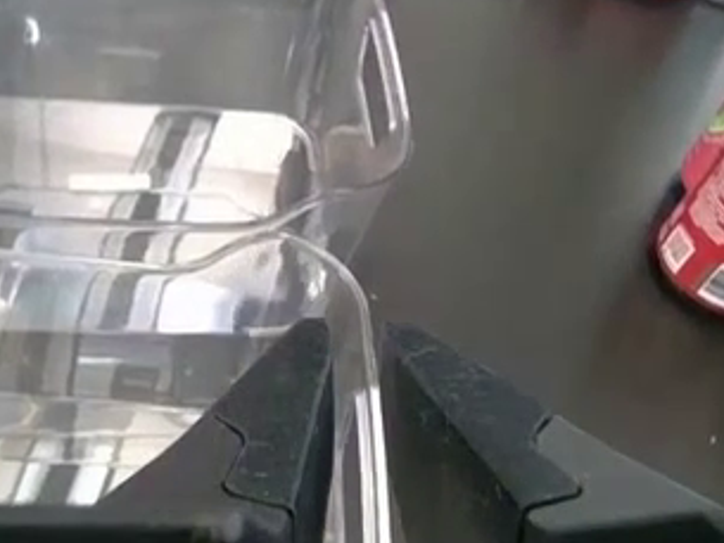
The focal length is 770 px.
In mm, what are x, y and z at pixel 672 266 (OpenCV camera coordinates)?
(159, -3, 411)

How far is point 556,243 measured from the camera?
42.8cm

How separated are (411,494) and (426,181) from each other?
35.0 centimetres

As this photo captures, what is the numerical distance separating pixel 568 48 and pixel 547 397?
29.0 centimetres

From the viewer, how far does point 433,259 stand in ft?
1.32

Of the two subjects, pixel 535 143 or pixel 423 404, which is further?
pixel 535 143

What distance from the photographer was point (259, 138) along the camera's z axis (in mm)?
427

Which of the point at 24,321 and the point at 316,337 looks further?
the point at 24,321

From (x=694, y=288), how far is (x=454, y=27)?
0.25 m

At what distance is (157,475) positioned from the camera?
0.205 ft

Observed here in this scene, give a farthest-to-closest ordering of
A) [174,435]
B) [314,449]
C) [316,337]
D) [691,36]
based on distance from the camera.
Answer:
[691,36], [174,435], [316,337], [314,449]

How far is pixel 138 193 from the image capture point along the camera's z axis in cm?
38.6

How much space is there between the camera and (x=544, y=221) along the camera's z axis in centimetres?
43.6

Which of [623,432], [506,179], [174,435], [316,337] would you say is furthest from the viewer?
[506,179]

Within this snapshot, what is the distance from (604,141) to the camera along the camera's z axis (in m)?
0.49

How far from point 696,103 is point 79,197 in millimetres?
412

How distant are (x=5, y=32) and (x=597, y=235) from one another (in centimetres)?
34.6

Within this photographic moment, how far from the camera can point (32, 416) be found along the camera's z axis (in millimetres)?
302

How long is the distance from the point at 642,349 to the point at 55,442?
27.7 centimetres

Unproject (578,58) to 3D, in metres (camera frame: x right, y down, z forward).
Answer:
(0.150, -0.150, 0.543)

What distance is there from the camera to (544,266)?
0.41 m

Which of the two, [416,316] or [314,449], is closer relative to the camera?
[314,449]

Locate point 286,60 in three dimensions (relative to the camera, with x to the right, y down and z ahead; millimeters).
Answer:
(-44, -122, 436)
